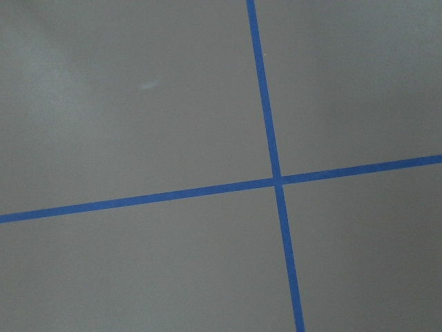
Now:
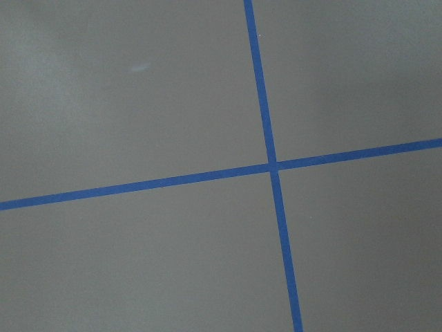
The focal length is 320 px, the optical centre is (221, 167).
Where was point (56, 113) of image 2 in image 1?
[68, 128]
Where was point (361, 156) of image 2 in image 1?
[363, 171]
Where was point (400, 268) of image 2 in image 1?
[401, 281]
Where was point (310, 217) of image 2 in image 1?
[313, 230]
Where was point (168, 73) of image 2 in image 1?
[177, 90]
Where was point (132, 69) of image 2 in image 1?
[141, 86]
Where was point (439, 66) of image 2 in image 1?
[438, 84]
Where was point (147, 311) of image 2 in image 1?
[154, 321]
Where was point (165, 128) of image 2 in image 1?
[173, 143]
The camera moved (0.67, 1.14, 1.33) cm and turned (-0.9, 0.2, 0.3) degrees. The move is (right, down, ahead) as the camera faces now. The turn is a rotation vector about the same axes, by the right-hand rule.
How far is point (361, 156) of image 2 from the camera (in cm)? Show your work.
Match in image 1: (363, 171)
Lens distortion: small
Corrected for the turn = (363, 171) rotated by (0.9, -0.2, -0.3) degrees = (362, 165)
Parallax in y = 165 − 156 = 9 px, too small to triangulate
Estimated depth ≈ 38.2 cm
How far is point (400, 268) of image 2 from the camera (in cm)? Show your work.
Match in image 1: (401, 281)
Lens distortion: small
Corrected for the turn = (401, 281) rotated by (0.9, -0.2, -0.3) degrees = (399, 274)
Parallax in y = 274 − 268 = 6 px, too small to triangulate
Estimated depth ≈ 37.3 cm
